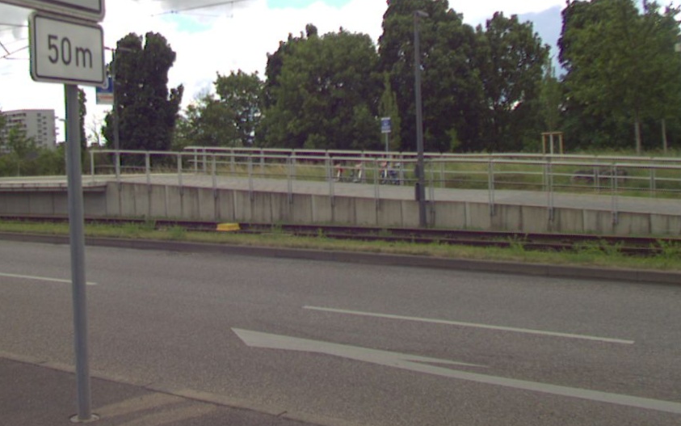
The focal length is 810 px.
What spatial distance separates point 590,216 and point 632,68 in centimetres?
1608

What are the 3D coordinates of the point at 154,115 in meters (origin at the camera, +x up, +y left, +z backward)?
(6.72, 13.18, -55.82)

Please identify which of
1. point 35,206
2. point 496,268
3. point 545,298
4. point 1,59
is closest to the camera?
point 545,298

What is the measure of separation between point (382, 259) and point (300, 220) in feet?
29.0

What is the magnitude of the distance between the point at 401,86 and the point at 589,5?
421 inches

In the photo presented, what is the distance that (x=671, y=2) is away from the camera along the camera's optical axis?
103 ft

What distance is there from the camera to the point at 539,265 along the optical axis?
10506 mm

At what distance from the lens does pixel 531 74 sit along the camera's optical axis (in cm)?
4670

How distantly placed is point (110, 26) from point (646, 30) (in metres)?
30.9

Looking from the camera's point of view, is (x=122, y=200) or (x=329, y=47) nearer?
(x=122, y=200)

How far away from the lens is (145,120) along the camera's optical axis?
55296 millimetres

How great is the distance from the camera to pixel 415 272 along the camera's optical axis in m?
10.8

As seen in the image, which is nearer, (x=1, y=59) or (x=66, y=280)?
(x=66, y=280)

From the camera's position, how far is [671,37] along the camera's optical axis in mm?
31202

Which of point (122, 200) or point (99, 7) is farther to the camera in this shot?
point (122, 200)

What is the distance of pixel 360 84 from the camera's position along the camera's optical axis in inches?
1793

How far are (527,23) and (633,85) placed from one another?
17806 millimetres

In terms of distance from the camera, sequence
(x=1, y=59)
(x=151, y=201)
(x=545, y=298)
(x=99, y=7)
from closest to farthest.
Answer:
1. (x=99, y=7)
2. (x=545, y=298)
3. (x=151, y=201)
4. (x=1, y=59)

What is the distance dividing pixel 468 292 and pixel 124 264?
512cm

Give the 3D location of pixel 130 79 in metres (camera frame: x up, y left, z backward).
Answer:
(9.14, 14.86, -55.31)

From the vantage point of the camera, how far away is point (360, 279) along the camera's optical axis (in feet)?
33.4

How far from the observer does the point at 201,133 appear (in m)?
43.9

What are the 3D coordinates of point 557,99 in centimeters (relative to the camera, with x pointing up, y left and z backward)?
(485, -932, -3683)
